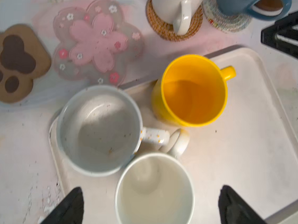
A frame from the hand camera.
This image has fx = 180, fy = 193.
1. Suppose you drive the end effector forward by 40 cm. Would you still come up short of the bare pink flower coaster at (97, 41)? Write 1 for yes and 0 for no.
0
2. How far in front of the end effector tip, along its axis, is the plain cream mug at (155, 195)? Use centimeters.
9.6 cm
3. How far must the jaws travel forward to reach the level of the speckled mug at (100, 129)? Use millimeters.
153 mm
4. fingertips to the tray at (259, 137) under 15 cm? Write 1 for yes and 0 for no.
0
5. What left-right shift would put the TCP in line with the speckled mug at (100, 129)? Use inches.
3.1 in left
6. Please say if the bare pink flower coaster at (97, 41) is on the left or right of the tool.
left
